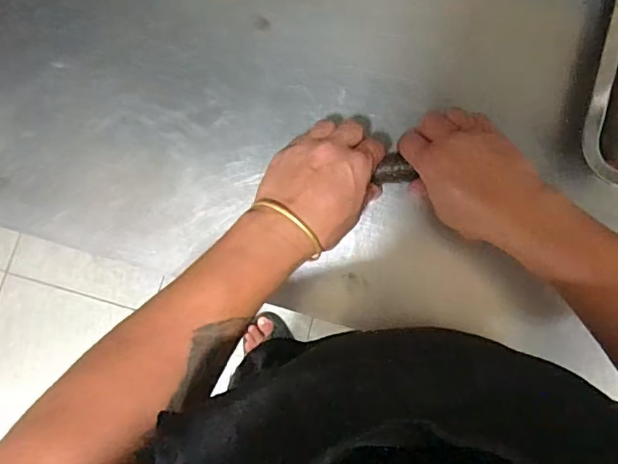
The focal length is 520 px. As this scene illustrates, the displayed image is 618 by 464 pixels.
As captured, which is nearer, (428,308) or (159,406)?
(159,406)

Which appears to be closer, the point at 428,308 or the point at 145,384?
the point at 145,384

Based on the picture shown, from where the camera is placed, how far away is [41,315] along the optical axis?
1.390 meters

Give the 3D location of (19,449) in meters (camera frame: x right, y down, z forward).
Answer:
(-0.155, 0.117, 0.306)

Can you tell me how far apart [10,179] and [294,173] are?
327 millimetres

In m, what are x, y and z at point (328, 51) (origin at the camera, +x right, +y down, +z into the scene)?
(0.023, -0.185, 0.524)

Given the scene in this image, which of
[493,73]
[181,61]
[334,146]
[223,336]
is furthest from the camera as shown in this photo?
[181,61]

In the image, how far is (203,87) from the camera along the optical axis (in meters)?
0.541

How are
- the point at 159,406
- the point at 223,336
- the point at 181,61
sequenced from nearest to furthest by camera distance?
the point at 159,406 → the point at 223,336 → the point at 181,61

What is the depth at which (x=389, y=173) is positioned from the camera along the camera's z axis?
478 millimetres

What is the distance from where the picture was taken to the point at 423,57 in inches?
20.14

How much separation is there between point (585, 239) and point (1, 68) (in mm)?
593

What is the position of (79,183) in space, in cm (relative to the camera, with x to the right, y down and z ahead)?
(-22.9, -5.1, 55.5)

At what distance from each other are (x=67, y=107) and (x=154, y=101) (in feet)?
0.315

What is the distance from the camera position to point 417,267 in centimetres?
50.7

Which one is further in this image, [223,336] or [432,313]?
[432,313]

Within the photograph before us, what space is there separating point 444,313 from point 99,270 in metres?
1.075

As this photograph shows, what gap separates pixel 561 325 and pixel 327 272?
0.224 metres

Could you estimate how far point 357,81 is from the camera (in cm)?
52.1

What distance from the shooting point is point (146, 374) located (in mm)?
336

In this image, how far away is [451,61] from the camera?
506 millimetres

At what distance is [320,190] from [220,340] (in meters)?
0.135

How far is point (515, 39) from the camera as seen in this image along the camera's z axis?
490 millimetres
